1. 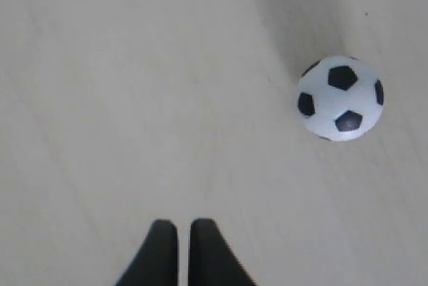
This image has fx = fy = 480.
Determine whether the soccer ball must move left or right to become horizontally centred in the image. Left.
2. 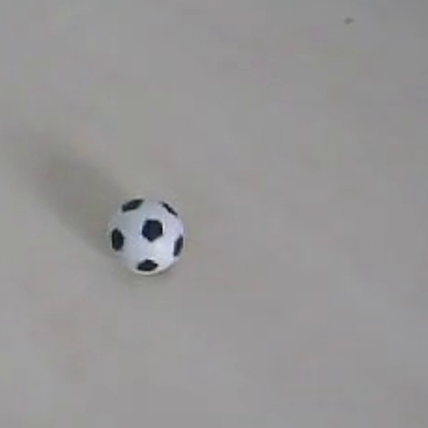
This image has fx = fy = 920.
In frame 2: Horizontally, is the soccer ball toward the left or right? Left.
